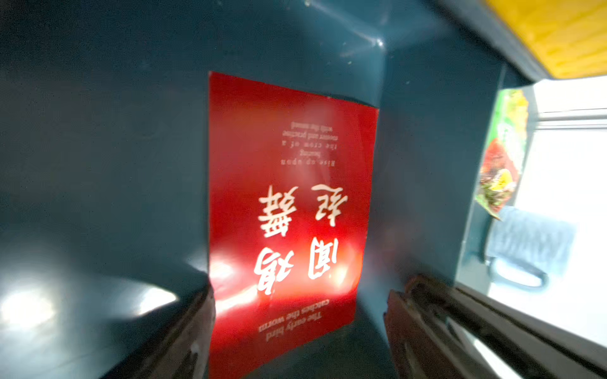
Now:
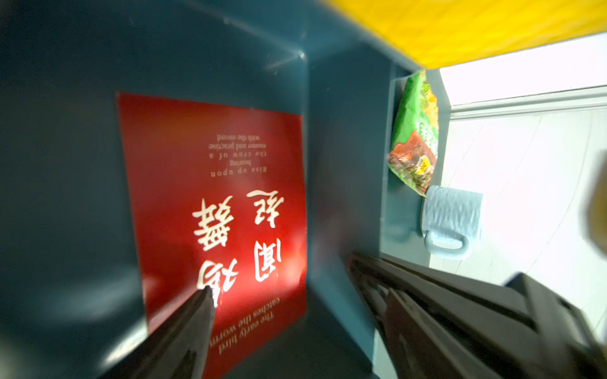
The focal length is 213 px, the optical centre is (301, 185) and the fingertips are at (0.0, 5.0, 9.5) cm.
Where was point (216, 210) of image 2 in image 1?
[281, 198]
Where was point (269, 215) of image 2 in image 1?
[330, 212]
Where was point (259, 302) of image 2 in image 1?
[309, 299]
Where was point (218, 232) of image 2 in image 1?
[280, 221]
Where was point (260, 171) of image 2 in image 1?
[327, 164]
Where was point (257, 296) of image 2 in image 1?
[307, 293]
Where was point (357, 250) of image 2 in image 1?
[424, 272]
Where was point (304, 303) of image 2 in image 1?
[353, 311]
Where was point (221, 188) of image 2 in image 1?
[288, 177]
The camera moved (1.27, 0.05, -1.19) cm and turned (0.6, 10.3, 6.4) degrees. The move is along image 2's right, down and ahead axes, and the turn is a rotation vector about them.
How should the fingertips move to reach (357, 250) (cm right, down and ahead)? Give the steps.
In image 1: (424, 272)
Lens distortion: small
With the camera's turn undone = (424, 272) rotated by (-0.6, -10.3, -6.4) degrees = (386, 256)
Parallax in x = 386 − 357 = 29 px
Pixels from centre = 386 − 301 = 85 px
Depth = (focal length × move right − pixels from centre × move ahead) ÷ parallax = (213 × 1.27 − 85 × (-1.19)) ÷ 29 = (270.51 − (-101.15)) ÷ 29 = 371.66 ÷ 29 = 12.8 cm
Right of the camera ≈ 3.4 cm
Down from the camera ≈ 3.7 cm
From the fingertips = (right, down, depth) − fingertips = (3.4, 3.7, 12.8) − (0.0, 5.0, 9.5) = (3.4, -1.3, 3.3) cm
Would closing now pinch that exact spot? no
